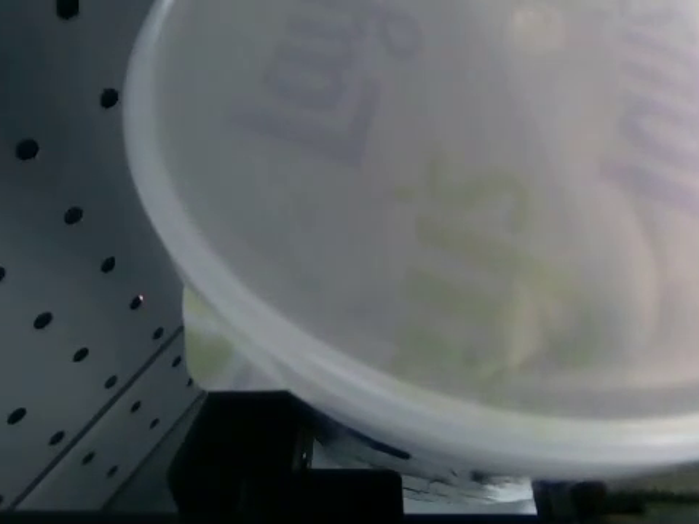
Say how far the spot at 67,93 is from the spot at 104,219. I need it in millimeters. Number only.
Answer: 40
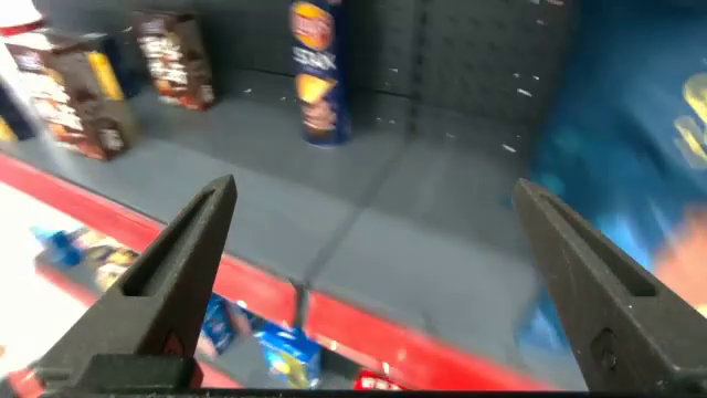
Say how far the spot at 304,354 is from the spot at 282,165. I need it in millimeters. Number only.
Answer: 301
